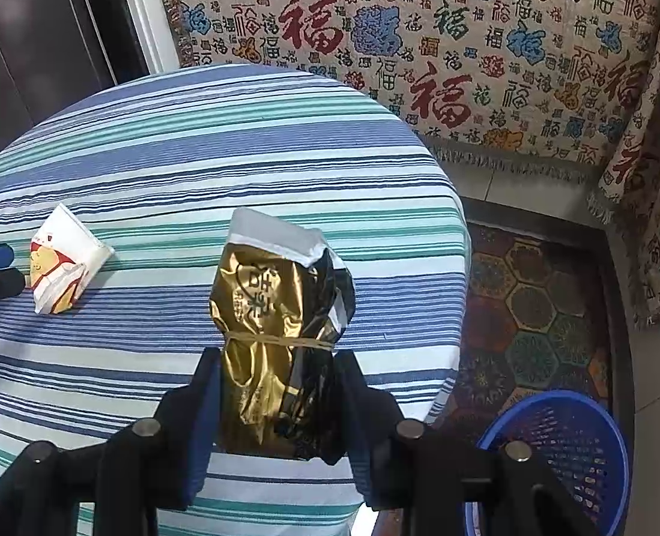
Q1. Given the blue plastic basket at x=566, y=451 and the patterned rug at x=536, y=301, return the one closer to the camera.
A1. the blue plastic basket

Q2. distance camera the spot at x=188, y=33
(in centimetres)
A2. 57.0cm

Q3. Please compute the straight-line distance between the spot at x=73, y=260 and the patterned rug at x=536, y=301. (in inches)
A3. 32.3in

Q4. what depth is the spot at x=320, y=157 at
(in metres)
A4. 0.316m

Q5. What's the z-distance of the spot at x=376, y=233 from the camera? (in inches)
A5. 10.2in

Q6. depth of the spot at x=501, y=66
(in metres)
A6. 0.510m

